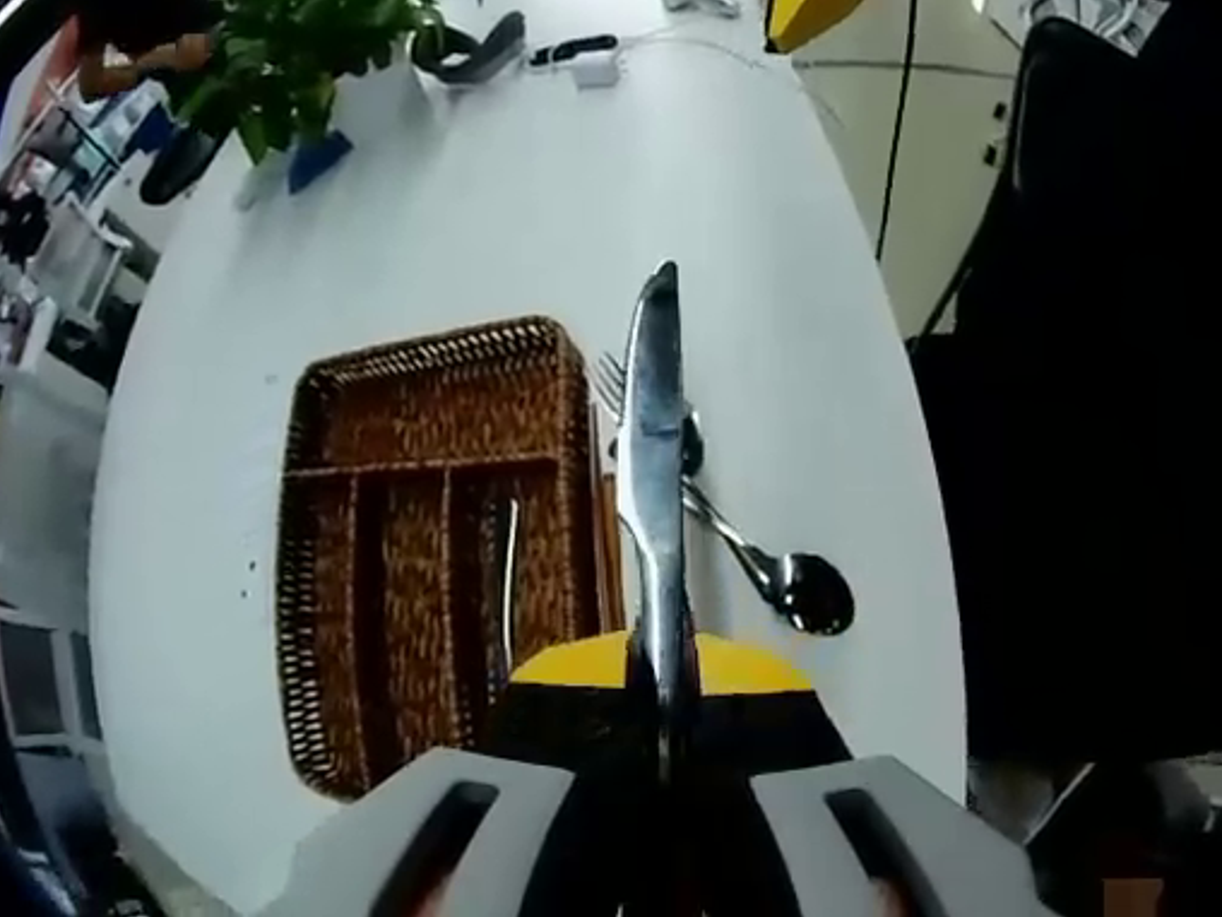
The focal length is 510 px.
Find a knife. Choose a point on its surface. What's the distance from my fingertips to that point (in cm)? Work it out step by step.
Where the fingertips would meet: pixel (655, 582), depth ~ 12.4 cm
Knife: pixel (662, 643), depth ~ 9.9 cm
Ahead = object depth - fingertip depth = 9.9 - 12.4 = -2.5 cm
Right of the fingertips ~ 0.2 cm
Down from the fingertips ~ 0.5 cm
Straight-line distance = sqrt(ahead**2 + right**2 + down**2) = sqrt((-2.5)**2 + 0.2**2 + 0.5**2) = 2.6 cm
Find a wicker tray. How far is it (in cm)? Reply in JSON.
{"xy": [422, 432], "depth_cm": 36.5}
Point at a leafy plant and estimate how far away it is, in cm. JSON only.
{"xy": [330, 15], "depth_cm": 34.1}
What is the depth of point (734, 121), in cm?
46.6
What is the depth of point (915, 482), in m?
0.312
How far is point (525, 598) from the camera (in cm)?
30.7
